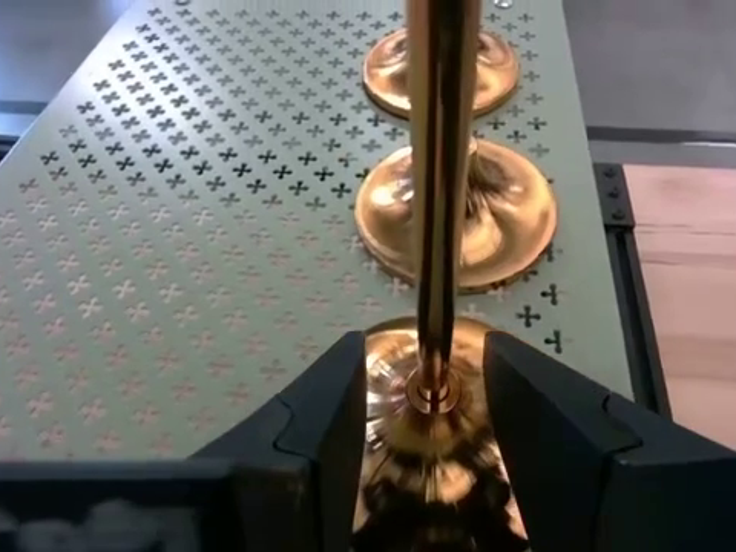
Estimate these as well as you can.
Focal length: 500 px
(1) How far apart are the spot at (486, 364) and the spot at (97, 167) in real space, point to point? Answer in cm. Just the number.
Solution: 17
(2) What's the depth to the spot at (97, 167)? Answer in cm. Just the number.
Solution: 20
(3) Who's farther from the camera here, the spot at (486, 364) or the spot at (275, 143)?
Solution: spot at (275, 143)
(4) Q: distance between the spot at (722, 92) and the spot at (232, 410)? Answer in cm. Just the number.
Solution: 222
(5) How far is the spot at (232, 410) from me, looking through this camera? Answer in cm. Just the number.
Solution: 14
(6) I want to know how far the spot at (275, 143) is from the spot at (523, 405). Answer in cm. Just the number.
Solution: 16
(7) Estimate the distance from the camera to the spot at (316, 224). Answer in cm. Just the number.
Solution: 18
